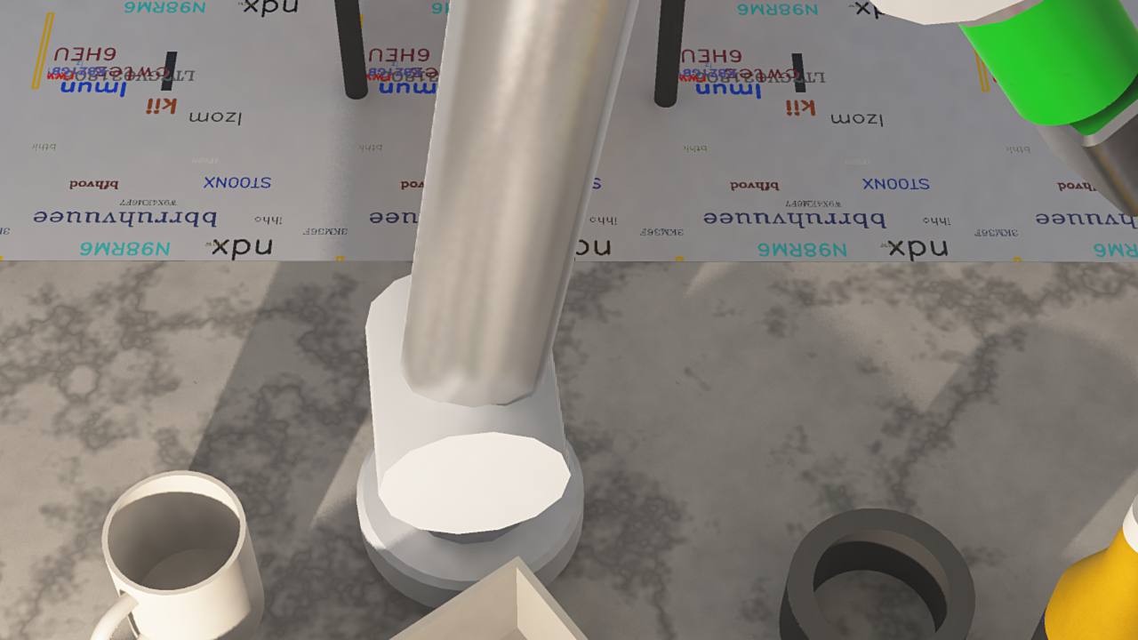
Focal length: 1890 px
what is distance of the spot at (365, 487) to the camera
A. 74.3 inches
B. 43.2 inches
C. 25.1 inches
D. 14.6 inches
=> B
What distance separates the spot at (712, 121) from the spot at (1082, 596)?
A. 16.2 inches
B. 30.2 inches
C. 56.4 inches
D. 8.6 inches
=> C
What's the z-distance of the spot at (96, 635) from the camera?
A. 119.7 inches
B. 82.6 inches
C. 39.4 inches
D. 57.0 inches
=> C
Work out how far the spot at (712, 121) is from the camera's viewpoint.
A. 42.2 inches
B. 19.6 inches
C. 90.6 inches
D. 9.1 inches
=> C
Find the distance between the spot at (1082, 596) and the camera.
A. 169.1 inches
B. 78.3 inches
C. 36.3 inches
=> C
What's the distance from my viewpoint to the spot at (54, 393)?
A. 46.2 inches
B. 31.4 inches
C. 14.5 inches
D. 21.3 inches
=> A
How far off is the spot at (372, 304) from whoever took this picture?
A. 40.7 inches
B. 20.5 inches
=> A
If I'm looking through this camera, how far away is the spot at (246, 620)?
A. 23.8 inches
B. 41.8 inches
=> B
